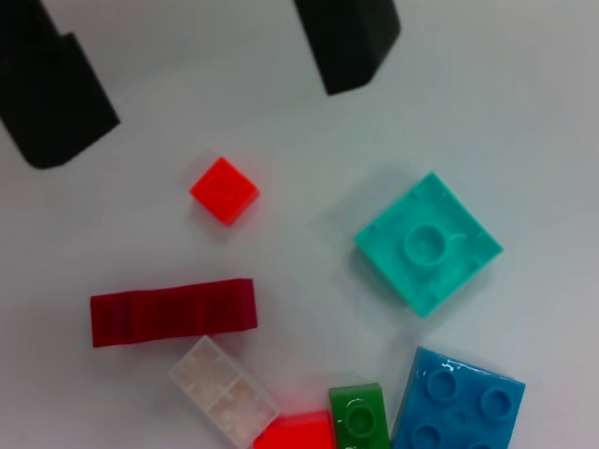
- Camera distance of the bright red block at (295, 440)? In centimeters, please.
- 17.5 centimetres
- Depth reading at the point at (406, 131)? In centimeters, please.
- 19.6 centimetres
- What depth would a depth sensor at the camera report for the point at (252, 174)? In centimeters, please.
- 19.7 centimetres
- Where along the depth axis is the point at (492, 305), counting from the camera? In centimeters, please.
- 18.9 centimetres
